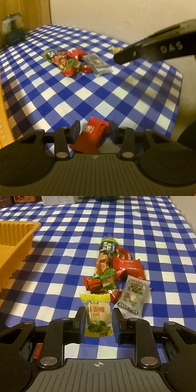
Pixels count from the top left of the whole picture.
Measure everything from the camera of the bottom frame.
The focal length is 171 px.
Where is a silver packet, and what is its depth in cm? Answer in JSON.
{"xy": [133, 295], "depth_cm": 26.8}
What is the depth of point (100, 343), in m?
0.231
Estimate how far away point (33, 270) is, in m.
0.350
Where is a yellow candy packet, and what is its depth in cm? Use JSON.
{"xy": [99, 313], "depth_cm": 13.8}
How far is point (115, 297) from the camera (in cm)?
27.2
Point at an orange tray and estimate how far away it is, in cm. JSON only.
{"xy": [24, 247], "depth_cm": 34.8}
